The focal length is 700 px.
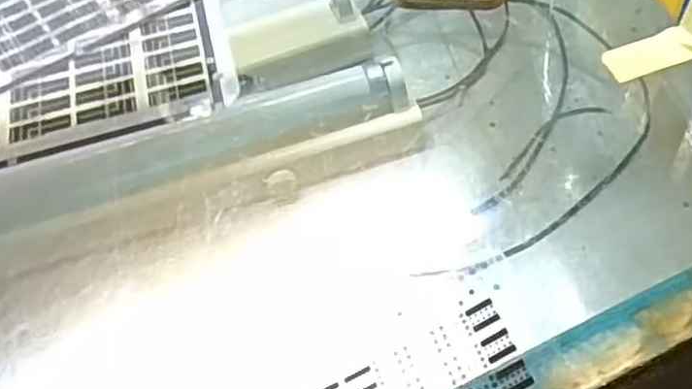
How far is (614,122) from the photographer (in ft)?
1.607

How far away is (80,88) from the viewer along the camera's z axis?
34.1 centimetres

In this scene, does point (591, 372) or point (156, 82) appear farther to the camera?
point (156, 82)

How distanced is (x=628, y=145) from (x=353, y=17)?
0.754 feet

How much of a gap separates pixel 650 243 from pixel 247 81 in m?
0.316

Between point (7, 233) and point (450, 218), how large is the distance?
0.294 metres

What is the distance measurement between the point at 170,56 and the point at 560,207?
10.53 inches

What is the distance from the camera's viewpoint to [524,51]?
1.782 ft

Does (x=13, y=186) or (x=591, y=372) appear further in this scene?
(x=13, y=186)

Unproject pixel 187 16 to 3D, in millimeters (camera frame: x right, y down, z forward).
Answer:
(-77, -90, 360)

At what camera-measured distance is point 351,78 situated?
46.1 cm

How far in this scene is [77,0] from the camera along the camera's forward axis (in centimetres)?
37.6

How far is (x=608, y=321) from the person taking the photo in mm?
247

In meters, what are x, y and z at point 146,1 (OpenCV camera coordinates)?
(-0.099, -0.099, 0.371)

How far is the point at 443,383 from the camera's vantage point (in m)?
0.232

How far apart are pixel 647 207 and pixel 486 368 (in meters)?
0.277

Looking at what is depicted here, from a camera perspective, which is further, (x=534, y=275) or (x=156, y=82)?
(x=534, y=275)

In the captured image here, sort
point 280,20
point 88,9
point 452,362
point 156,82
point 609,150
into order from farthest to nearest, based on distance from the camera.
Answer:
point 280,20 > point 609,150 > point 88,9 > point 156,82 > point 452,362

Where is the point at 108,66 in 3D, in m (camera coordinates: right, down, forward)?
(-0.109, -0.061, 0.347)

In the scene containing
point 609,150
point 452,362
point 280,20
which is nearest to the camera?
point 452,362

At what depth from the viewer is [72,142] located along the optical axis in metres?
0.327

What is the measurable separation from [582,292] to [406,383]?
223mm

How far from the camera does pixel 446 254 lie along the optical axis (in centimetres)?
46.0
